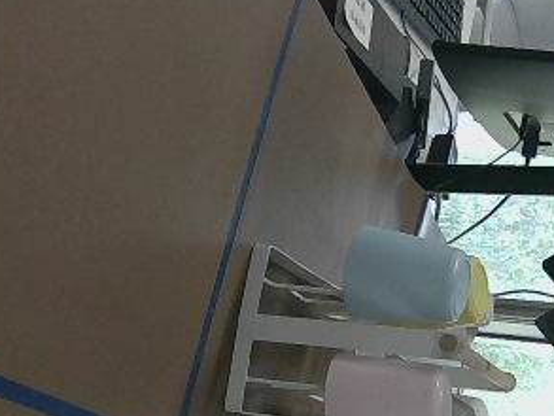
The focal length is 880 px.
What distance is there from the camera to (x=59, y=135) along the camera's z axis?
493mm

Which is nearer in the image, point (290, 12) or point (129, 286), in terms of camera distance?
point (129, 286)

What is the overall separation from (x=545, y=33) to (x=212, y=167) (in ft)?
7.028

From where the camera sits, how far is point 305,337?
2.157 feet

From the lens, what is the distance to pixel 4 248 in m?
0.461

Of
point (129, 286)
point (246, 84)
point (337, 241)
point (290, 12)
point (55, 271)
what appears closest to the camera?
point (55, 271)

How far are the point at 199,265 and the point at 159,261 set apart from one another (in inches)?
1.90

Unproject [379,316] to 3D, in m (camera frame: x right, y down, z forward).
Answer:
(0.077, 0.083, 0.665)

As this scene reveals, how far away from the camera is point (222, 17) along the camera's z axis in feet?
2.091

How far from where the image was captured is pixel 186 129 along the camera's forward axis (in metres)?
0.604

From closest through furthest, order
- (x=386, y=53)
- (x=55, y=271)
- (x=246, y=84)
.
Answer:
(x=55, y=271)
(x=246, y=84)
(x=386, y=53)

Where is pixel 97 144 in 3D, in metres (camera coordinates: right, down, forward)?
(-0.100, -0.035, 0.523)

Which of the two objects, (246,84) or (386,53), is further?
(386,53)

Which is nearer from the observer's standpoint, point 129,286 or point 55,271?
point 55,271

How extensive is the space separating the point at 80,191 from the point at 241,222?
0.607 ft

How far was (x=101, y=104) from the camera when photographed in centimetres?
52.5

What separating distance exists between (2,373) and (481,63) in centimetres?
67.5

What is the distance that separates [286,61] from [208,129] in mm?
133

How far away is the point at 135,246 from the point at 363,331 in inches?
7.15

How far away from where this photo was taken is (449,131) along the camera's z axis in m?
1.506

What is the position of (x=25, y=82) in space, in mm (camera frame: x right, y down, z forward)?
(-125, -62, 471)

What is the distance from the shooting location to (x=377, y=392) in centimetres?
62.4

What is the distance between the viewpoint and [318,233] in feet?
2.651
